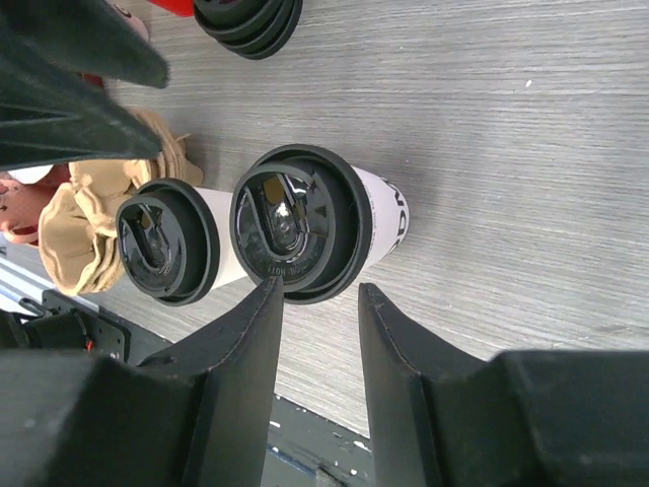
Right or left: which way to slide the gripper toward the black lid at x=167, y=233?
For the black lid at x=167, y=233, it's left.
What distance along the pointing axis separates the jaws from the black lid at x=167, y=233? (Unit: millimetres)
Around 88 millimetres to go.
